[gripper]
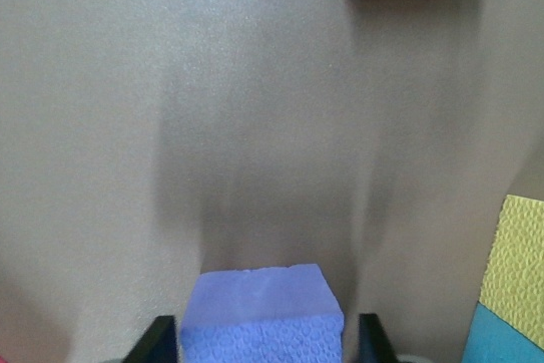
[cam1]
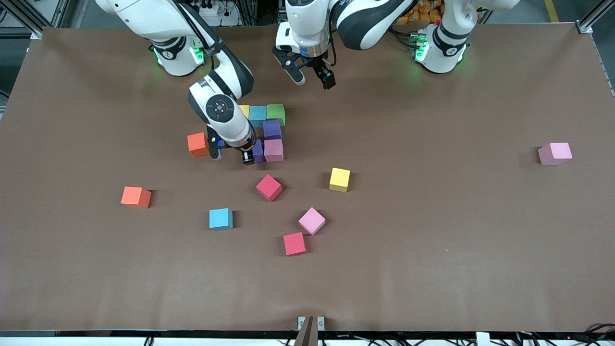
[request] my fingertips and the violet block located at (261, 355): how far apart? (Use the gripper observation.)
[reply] Close to 3.1 cm.
